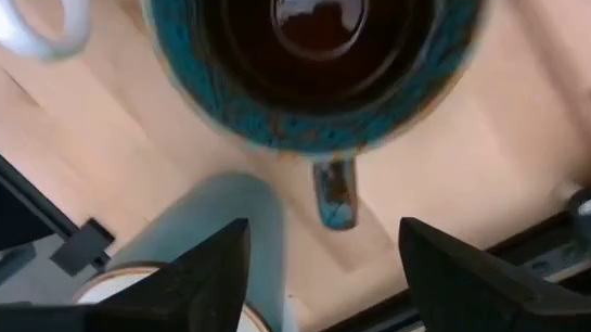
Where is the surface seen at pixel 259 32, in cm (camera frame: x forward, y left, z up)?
(19.8, 2.0, 7.5)

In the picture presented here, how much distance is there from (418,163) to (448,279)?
0.16 meters

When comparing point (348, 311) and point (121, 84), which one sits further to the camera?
point (348, 311)

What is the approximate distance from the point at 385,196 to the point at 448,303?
168 mm

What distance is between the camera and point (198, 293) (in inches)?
2.46

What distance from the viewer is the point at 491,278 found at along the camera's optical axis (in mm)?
67

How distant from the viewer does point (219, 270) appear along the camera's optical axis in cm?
7.4

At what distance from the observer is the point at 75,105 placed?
0.24 meters

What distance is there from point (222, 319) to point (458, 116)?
196 millimetres

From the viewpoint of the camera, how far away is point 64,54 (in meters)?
0.15

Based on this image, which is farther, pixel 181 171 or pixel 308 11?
pixel 181 171

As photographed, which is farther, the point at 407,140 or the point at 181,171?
the point at 181,171

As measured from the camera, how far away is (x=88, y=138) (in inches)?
9.76

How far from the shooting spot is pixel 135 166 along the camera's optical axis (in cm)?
25.3

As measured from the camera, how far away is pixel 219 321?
75 millimetres

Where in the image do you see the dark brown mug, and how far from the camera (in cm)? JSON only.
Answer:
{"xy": [315, 53], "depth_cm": 20.5}

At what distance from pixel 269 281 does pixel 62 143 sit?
0.627 feet

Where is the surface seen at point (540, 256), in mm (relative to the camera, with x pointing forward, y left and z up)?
(228, -161, -59)
